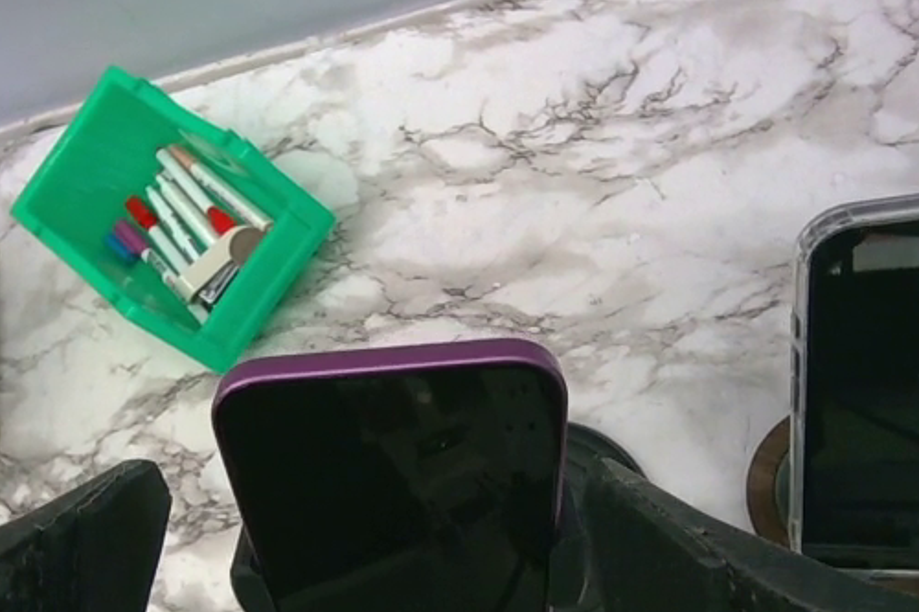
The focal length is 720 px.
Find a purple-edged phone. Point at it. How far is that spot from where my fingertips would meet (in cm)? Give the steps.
Where the fingertips would meet: pixel (368, 478), depth ~ 14.9 cm
Purple-edged phone: pixel (397, 471), depth ~ 15.0 cm
Ahead = object depth - fingertip depth = 15.0 - 14.9 = 0.1 cm
Right of the fingertips ~ 0.6 cm
Down from the fingertips ~ -0.1 cm
Straight-line distance = sqrt(ahead**2 + right**2 + down**2) = sqrt(0.1**2 + 0.6**2 + (-0.1)**2) = 0.6 cm
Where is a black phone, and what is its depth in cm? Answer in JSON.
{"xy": [888, 296], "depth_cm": 20.2}
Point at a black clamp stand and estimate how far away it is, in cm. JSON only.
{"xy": [568, 598], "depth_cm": 17.5}
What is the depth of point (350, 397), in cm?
13.8
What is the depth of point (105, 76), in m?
0.461
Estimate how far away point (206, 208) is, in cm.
49.2
